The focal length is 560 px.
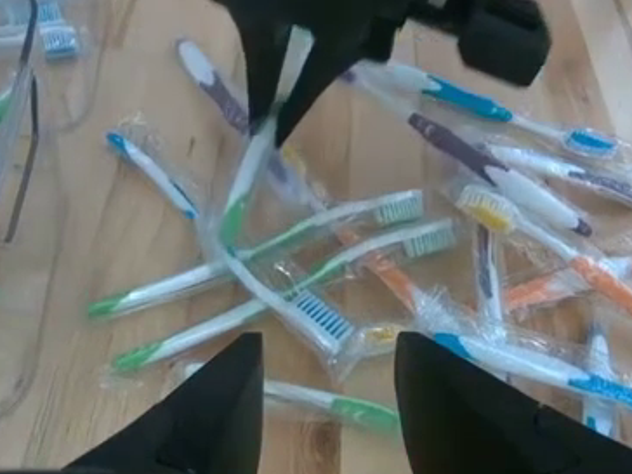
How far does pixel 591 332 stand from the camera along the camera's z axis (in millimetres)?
290

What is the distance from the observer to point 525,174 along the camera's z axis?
332mm

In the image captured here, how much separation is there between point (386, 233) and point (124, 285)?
13.5 centimetres

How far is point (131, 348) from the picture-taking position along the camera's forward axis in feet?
0.824

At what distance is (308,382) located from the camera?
253mm

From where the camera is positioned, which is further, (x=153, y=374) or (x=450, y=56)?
(x=450, y=56)

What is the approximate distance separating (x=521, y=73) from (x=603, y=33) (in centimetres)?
29.2

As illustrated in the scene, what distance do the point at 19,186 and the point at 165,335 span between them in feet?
0.396

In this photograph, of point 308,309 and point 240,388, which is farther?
point 308,309

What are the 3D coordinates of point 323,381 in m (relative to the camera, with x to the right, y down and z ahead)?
(0.003, 0.066, 0.255)

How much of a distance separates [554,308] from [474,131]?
0.126m

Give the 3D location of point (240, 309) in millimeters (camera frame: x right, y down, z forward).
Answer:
(-35, 34, 257)

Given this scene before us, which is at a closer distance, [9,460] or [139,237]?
[9,460]

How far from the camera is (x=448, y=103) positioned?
376mm

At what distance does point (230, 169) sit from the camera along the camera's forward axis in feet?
1.048

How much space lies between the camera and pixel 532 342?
0.928 feet

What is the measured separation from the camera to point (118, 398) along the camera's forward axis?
237 millimetres

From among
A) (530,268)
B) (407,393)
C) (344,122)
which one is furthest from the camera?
(344,122)

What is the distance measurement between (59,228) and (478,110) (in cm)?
26.4

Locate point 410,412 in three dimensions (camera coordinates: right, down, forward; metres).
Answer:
(0.016, 0.030, 0.095)

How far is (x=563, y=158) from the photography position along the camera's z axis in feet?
1.175

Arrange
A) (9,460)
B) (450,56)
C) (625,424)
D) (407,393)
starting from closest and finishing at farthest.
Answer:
(407,393)
(9,460)
(625,424)
(450,56)

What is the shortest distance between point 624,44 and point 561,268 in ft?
0.798
